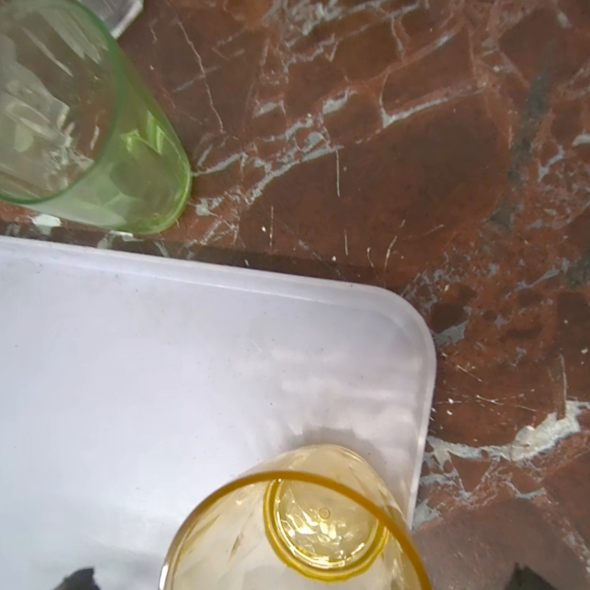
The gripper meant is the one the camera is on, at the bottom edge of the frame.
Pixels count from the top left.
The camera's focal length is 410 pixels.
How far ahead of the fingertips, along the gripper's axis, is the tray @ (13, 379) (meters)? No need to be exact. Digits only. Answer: 0.15
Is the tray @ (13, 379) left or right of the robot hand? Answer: left
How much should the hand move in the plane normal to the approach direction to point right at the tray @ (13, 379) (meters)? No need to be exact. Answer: left by 0.17, down by 0.03
